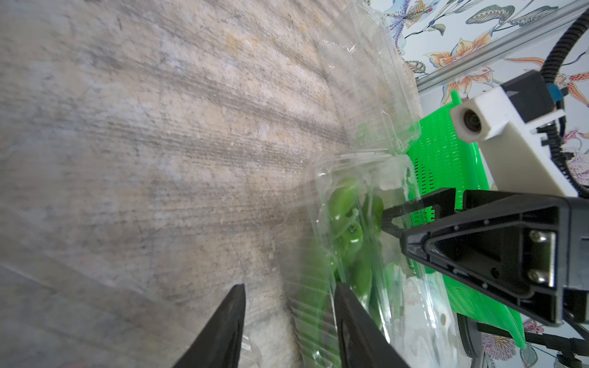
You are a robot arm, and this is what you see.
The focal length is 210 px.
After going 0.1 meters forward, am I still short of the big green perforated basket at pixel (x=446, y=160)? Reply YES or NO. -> YES
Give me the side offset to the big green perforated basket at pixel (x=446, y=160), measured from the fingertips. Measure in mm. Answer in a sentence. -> The sideways correction needed to align the end effector with the big green perforated basket at pixel (x=446, y=160) is 243 millimeters to the right.
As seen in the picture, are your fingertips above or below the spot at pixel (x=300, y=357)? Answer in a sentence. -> The fingertips appear above the spot at pixel (x=300, y=357) in the picture.
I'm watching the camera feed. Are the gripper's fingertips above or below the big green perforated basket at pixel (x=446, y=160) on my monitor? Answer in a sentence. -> In the camera image, the gripper's fingertips are below the big green perforated basket at pixel (x=446, y=160).
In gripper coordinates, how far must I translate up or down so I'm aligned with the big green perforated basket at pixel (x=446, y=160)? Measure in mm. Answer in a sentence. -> The up/down offset of the big green perforated basket at pixel (x=446, y=160) from the tool axis, in the gripper's frame, is 33 millimeters down.
